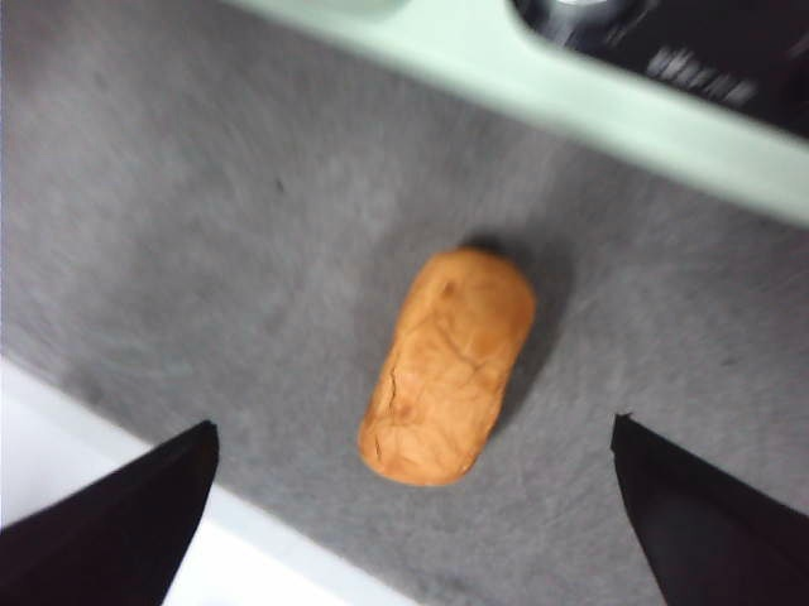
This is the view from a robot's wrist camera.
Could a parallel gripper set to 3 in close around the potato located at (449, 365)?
yes
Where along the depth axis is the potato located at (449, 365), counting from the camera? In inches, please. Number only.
8
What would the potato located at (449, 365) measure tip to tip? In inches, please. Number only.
4
